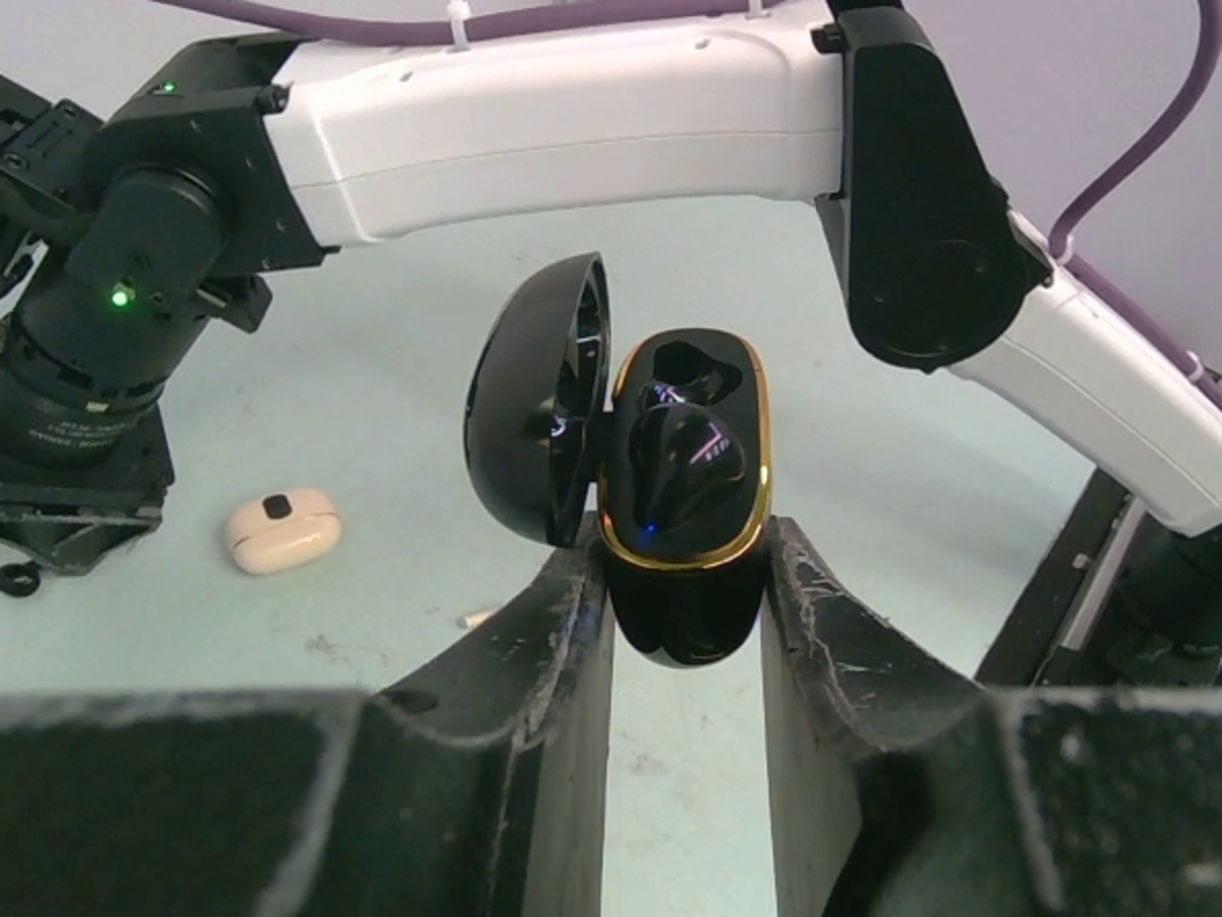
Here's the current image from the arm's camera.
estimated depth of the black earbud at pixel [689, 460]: 4.5 in
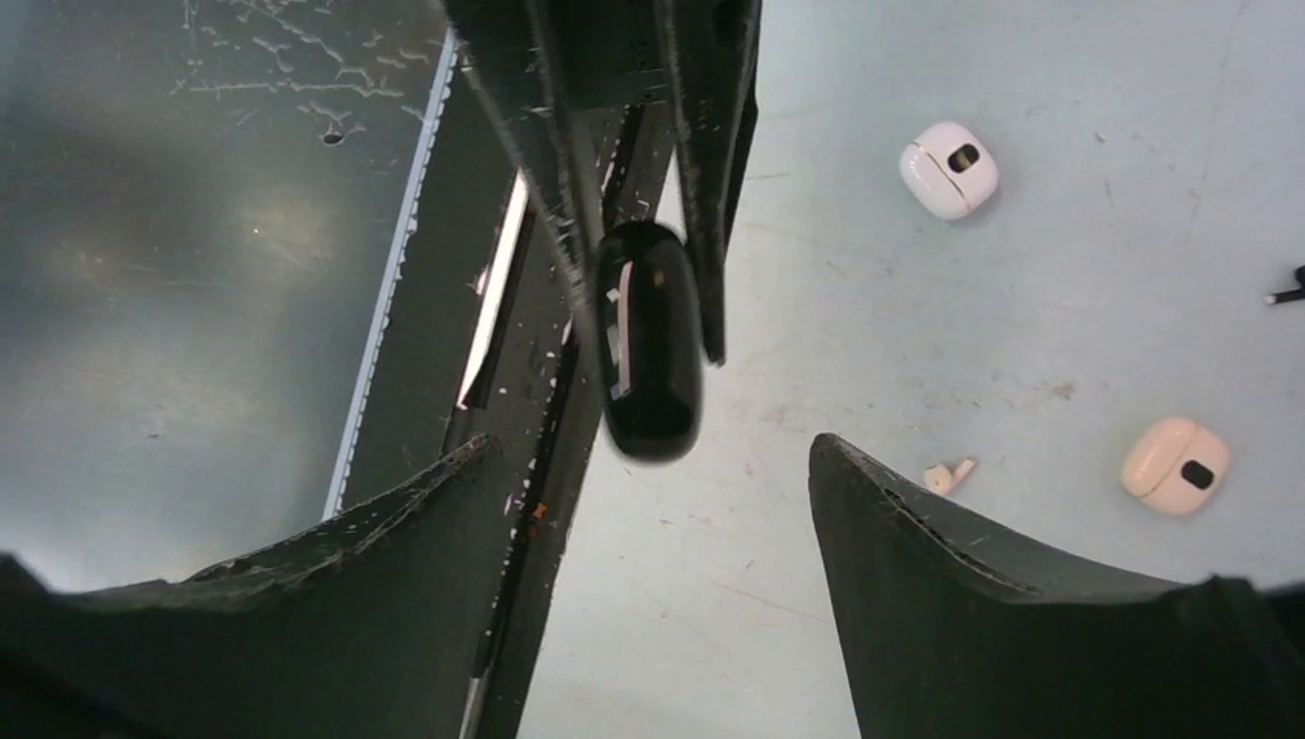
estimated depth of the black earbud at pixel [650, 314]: 5.4 in
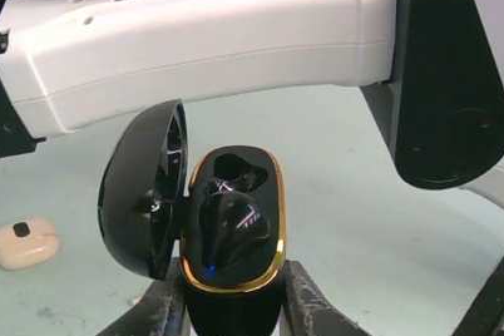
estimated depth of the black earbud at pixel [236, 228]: 4.5 in
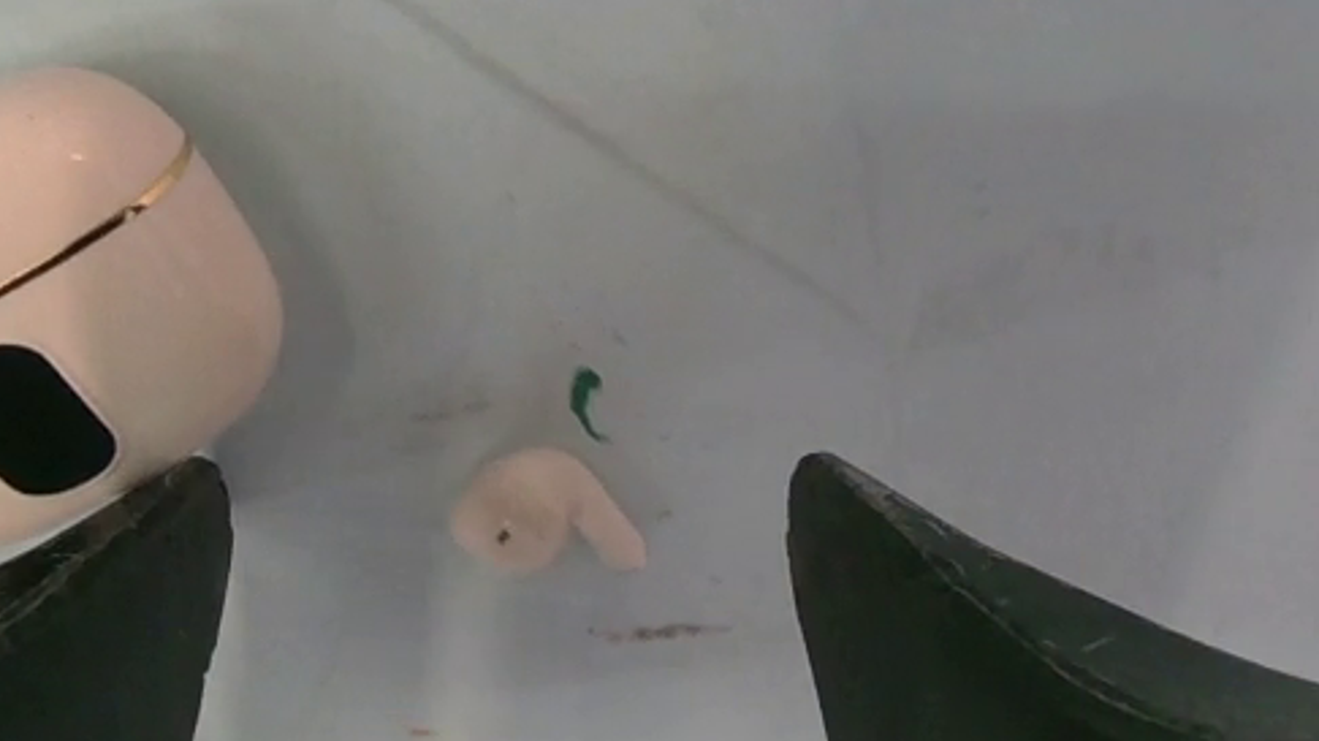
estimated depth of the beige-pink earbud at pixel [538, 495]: 6.1 in
